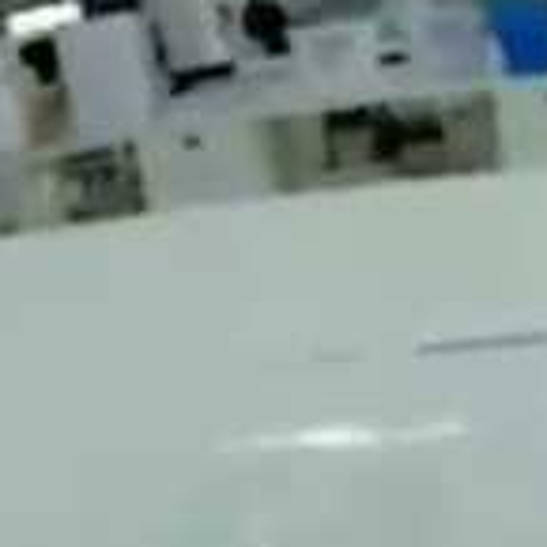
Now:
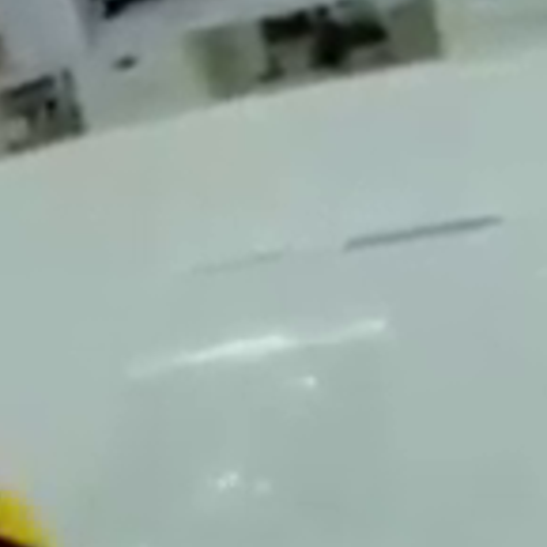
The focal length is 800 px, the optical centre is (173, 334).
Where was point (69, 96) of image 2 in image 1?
[130, 167]
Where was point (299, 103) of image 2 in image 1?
[361, 203]
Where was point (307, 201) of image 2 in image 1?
[366, 300]
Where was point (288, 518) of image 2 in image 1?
out of view
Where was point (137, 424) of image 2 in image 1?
[196, 498]
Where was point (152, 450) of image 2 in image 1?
[210, 524]
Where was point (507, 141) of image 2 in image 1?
out of view
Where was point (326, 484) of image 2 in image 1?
out of view
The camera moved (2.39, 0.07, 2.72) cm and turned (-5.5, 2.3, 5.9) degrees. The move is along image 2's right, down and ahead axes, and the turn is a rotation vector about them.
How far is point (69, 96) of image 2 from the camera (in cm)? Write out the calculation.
In image 1: (130, 167)
Lens distortion: too large to triangulate
Depth by eye ≈ 243.5 cm
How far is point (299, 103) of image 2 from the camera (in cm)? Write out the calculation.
In image 1: (361, 203)
Lens distortion: too large to triangulate
Depth by eye ≈ 107.8 cm
